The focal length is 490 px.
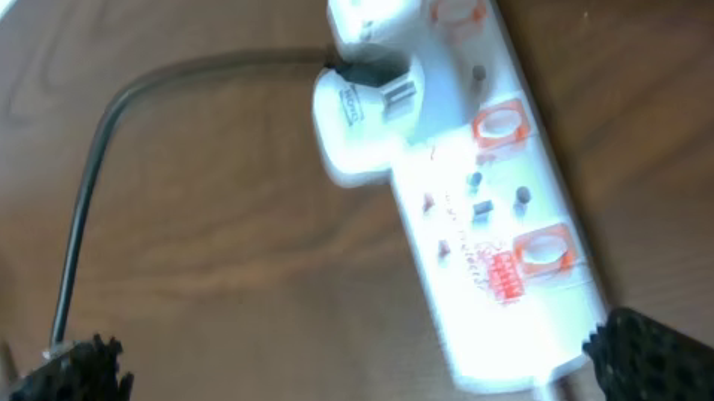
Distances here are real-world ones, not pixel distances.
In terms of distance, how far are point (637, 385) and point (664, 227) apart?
0.14 m

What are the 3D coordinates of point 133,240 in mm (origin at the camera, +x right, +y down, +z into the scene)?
(-183, 33, 389)

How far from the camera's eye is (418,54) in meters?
0.19

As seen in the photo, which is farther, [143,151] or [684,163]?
[143,151]

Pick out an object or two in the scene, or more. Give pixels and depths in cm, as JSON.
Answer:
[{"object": "charger", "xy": [239, 63], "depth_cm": 31.5}]

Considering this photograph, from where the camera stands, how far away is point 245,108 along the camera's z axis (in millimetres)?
314

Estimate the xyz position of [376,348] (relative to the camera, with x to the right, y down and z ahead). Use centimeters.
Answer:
(1.1, 8.2, 27.1)

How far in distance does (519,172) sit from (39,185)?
469 mm

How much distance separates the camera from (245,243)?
1.052 ft

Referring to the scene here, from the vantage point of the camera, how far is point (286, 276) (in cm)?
30.3

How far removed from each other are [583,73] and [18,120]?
1.749 ft

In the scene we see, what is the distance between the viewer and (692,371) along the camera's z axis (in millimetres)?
71

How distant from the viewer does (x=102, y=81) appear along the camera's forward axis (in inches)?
15.85

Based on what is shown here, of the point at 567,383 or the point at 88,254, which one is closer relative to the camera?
the point at 567,383

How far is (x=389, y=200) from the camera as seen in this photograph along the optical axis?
0.26 metres

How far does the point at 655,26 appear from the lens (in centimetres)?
19.4

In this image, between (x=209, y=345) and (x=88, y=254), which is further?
(x=88, y=254)

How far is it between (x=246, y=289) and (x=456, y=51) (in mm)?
207
